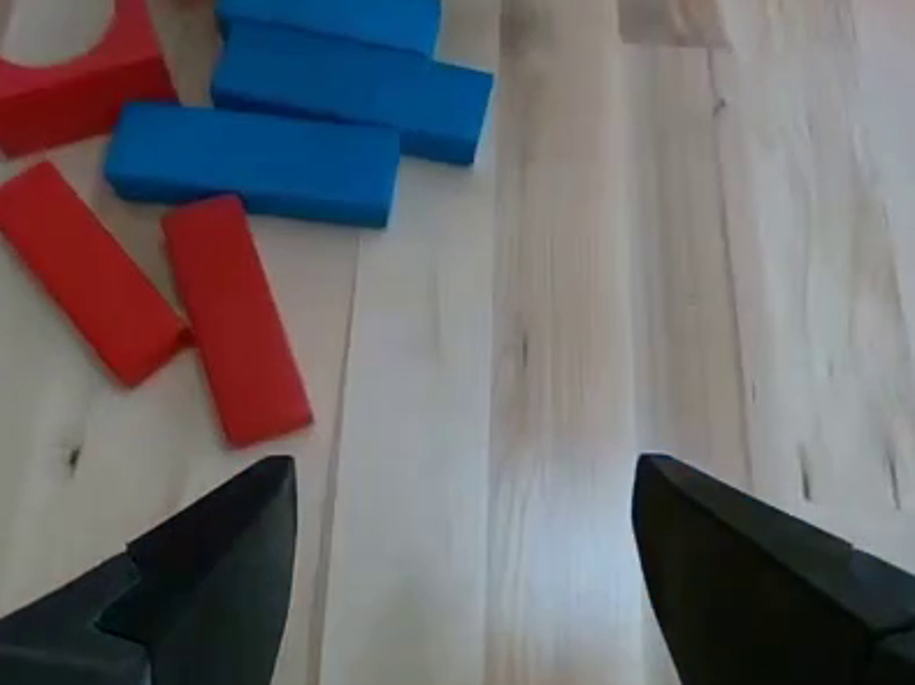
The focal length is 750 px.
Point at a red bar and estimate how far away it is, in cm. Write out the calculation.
Position in the image: (254, 379)
Endpoints: (195, 202), (273, 438)
Apparent size = sqrt((273 - 195)^2 + (438 - 202)^2) = 249 px
Physical size ≈ 7.7 cm
Distance = focal length * physical size / apparent size = 750 * 7.7 / 249 = 23.2 cm
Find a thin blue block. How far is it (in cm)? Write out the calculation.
Position in the image: (296, 75)
Endpoints: (221, 56), (484, 122)
Apparent size = sqrt((484 - 221)^2 + (122 - 56)^2) = 271 px
Physical size ≈ 9.0 cm
Distance = focal length * physical size / apparent size = 750 * 9.0 / 271 = 24.9 cm
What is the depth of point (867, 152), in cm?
25.8
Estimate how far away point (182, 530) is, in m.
0.080
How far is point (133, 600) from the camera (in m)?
0.065
